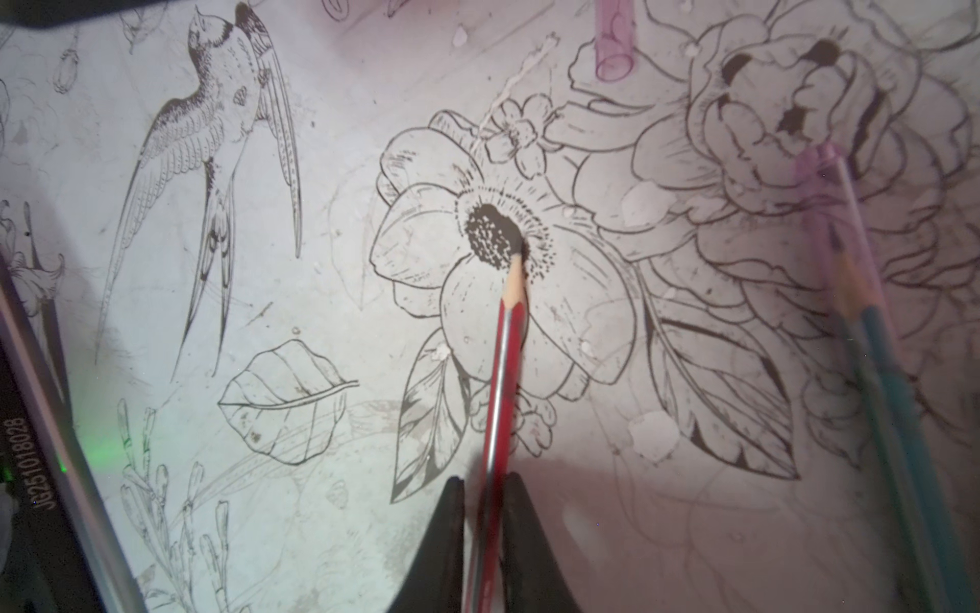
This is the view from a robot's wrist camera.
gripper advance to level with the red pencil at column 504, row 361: 19 mm.
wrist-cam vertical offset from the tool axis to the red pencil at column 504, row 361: 29 mm up.
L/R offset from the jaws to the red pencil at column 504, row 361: 6 mm right.
